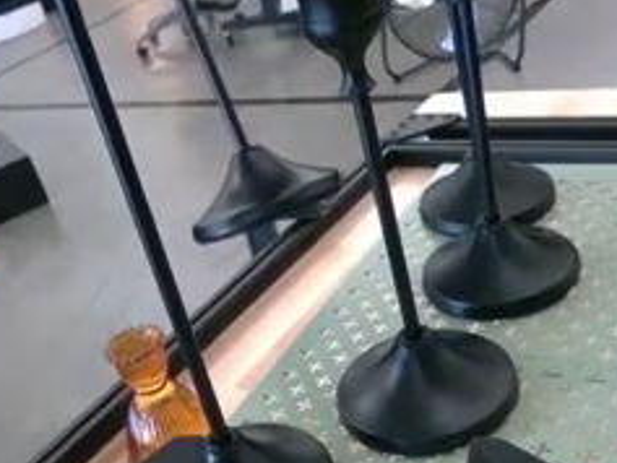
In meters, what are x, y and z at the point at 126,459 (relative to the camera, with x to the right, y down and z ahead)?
(-0.122, 0.152, 0.546)

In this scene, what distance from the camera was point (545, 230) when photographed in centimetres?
38.3

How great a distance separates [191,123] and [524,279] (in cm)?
360.9

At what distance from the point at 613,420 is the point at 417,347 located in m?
0.072

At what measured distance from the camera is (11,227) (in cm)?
335.6

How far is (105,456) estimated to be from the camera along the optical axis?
55.4 centimetres

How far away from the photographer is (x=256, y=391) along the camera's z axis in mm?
345

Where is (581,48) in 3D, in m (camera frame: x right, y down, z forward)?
(1.049, -0.699, 3.409)

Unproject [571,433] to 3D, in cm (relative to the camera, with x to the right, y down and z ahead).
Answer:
(8.9, 6.9, 28.4)

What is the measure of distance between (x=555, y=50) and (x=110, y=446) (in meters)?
3.205

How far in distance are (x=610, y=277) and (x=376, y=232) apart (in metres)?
0.379

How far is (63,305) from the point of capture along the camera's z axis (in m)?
2.715

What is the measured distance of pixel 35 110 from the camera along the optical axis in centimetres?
448.7

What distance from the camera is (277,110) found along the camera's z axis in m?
3.705

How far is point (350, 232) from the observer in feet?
2.438

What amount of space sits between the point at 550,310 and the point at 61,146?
389.6 centimetres

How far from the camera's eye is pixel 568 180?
44.1cm
